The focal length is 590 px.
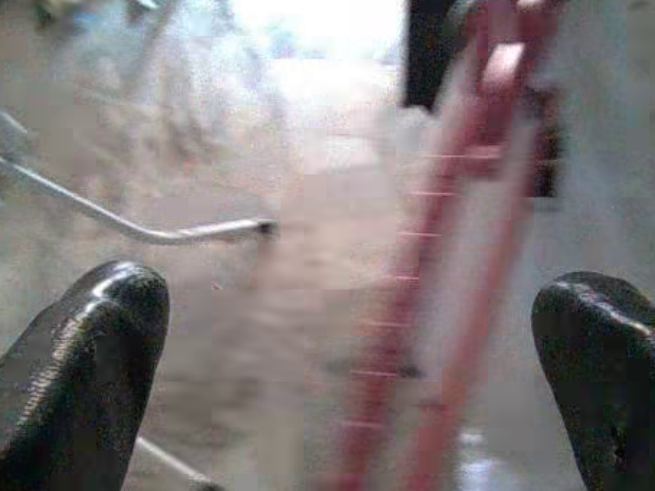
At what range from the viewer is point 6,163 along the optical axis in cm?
90.2

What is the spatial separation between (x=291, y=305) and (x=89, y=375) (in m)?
0.942

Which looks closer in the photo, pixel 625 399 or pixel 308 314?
pixel 625 399

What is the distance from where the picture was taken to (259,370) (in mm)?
959

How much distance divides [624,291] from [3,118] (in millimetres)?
941

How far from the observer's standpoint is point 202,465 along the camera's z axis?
2.978ft

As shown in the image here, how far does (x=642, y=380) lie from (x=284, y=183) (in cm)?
111.3

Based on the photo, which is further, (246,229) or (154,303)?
(246,229)

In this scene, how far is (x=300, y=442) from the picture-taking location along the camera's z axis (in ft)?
2.877

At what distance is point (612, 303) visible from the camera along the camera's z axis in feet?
0.269

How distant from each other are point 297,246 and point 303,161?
206mm

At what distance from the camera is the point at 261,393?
93.7 centimetres

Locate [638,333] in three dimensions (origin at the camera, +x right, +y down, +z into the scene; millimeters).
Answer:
(39, 11, 75)

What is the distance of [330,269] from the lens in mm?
1019

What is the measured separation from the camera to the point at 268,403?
0.924 metres

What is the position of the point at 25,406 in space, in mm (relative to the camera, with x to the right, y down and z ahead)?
(-31, 17, 59)

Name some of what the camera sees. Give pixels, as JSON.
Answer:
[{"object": "thin red wire hanger", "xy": [387, 339]}]

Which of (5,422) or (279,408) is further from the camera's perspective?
(279,408)
